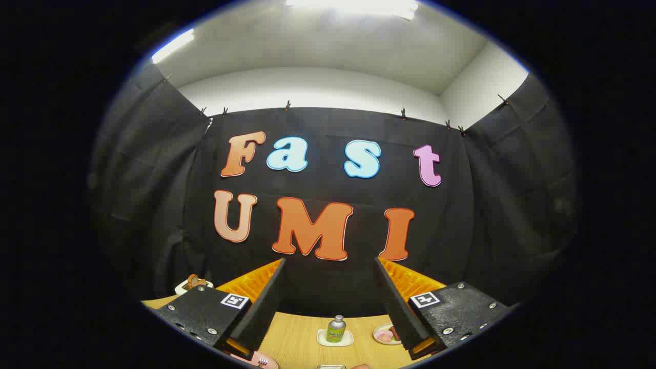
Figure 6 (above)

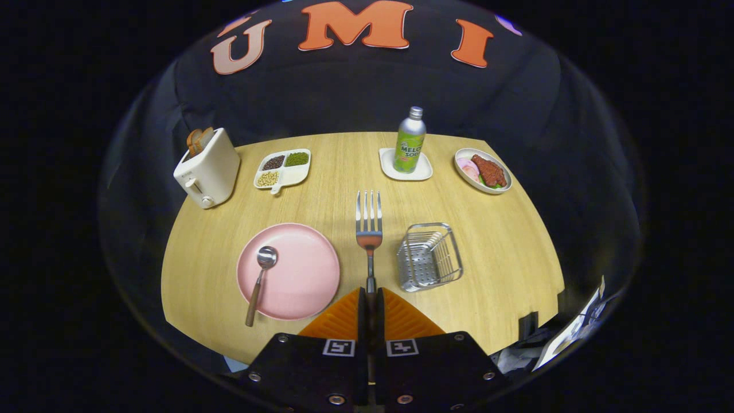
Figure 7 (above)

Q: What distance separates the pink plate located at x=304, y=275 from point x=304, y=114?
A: around 668 millimetres
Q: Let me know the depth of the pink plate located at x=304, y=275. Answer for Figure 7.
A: around 302 millimetres
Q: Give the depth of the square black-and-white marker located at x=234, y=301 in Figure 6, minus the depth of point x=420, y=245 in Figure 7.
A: -262 millimetres
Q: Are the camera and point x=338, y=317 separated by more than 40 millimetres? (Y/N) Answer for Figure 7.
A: Y
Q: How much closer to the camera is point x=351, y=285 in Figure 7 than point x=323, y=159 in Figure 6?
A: 494 millimetres
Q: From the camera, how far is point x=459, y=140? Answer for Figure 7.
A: around 610 millimetres
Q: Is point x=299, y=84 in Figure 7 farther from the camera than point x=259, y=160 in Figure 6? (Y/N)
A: N
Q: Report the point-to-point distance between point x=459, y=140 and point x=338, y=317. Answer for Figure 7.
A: around 740 millimetres
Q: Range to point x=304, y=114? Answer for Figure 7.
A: around 608 millimetres
